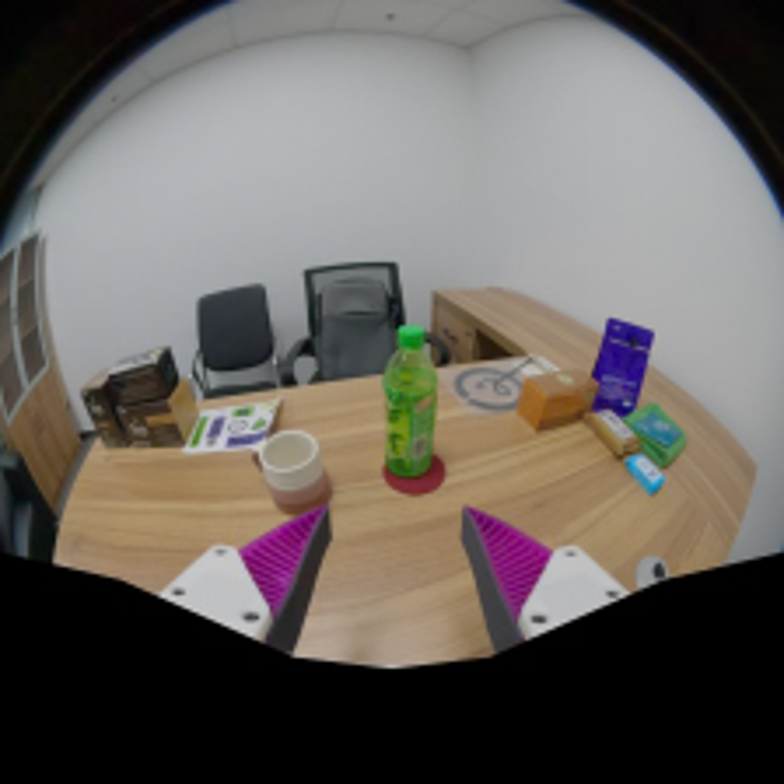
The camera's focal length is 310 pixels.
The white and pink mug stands 79 millimeters high.
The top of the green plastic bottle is 200 millimeters above the work surface.
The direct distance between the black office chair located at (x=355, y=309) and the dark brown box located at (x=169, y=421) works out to 862 millimeters.
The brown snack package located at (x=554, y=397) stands 76 millimeters high.
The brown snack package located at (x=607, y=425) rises 36 millimeters from the work surface.
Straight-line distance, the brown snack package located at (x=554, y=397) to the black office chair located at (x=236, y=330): 1328 millimeters.
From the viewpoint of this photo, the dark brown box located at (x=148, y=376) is 379 millimeters away.
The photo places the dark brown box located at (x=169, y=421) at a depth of 421 millimeters.
